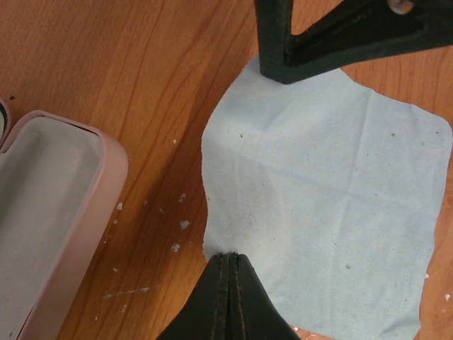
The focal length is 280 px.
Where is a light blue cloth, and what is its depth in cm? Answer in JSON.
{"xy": [333, 198], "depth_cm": 14.9}
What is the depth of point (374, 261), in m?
0.146
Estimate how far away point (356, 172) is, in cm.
15.2
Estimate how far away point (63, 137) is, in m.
0.124
